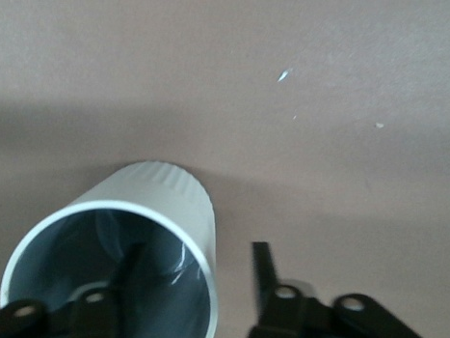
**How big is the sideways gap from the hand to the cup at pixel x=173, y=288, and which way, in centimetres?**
1.5 cm to the left

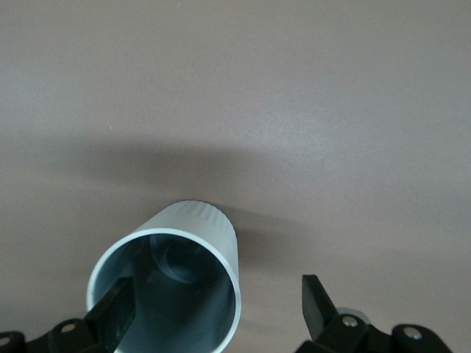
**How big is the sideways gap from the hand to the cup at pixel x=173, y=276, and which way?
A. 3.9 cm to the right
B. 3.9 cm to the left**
B.

